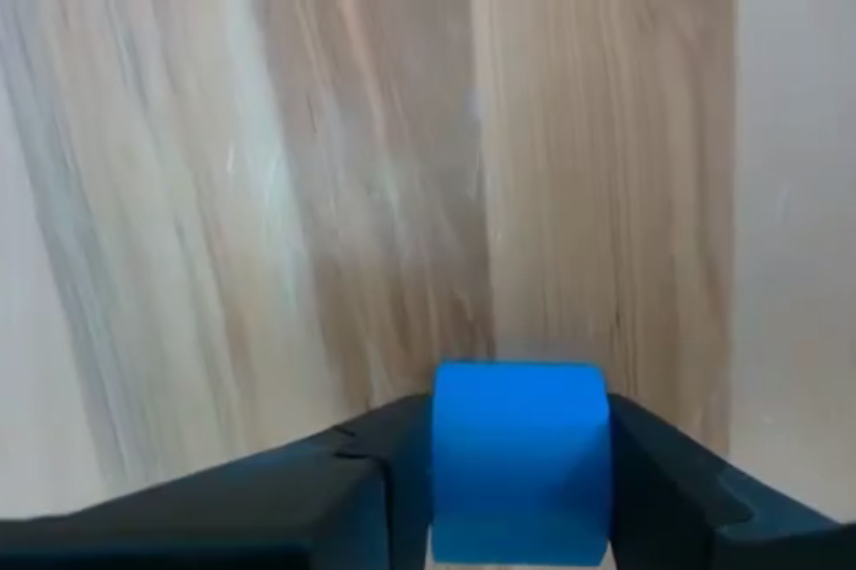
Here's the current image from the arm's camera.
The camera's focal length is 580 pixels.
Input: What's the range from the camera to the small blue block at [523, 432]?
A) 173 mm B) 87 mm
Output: B
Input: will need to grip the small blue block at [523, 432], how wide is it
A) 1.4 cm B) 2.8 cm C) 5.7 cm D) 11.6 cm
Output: B
